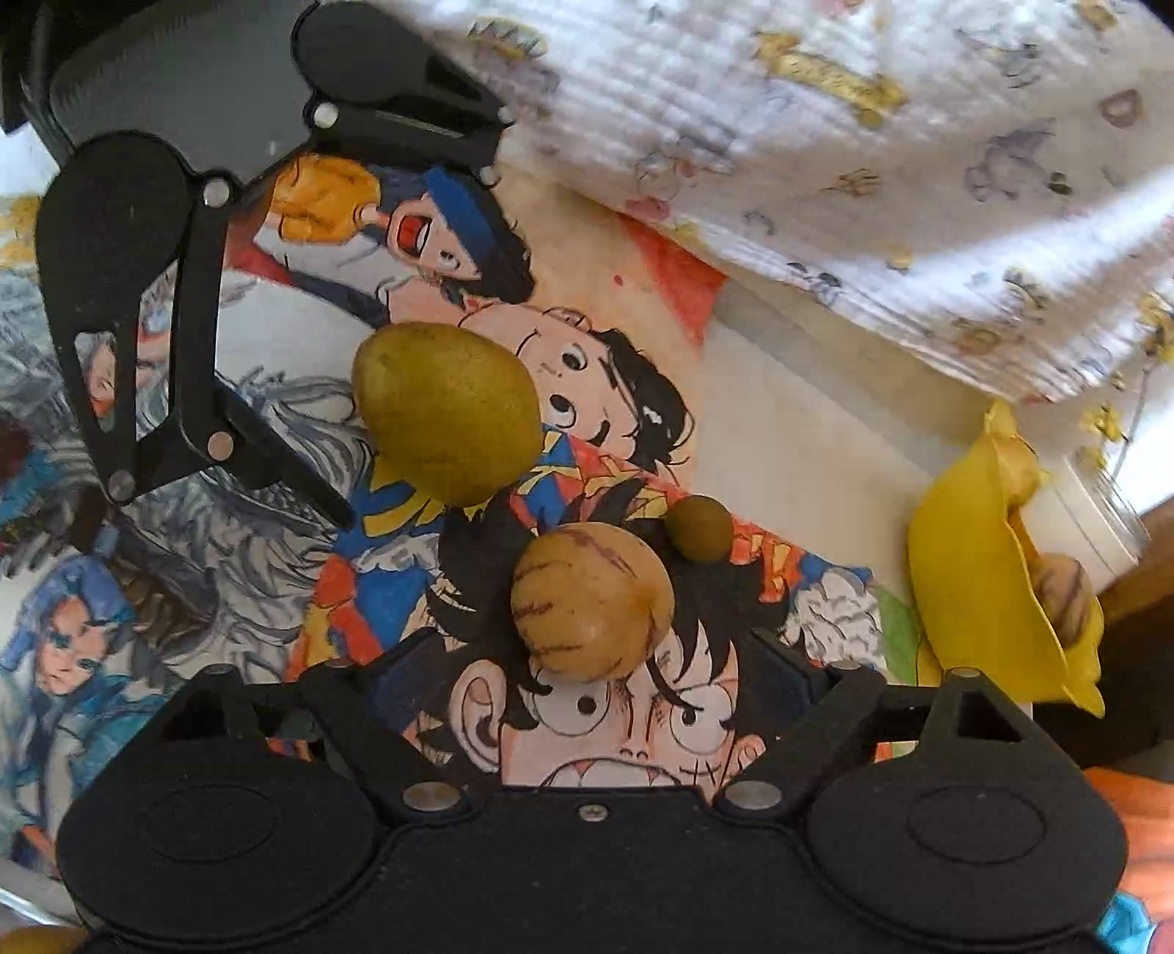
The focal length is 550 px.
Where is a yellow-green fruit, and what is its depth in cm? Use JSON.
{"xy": [446, 402], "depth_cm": 15.1}
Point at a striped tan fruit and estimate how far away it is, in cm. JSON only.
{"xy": [593, 601], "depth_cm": 15.2}
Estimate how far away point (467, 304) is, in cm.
23.6
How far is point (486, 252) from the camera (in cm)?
25.2
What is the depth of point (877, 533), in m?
0.32
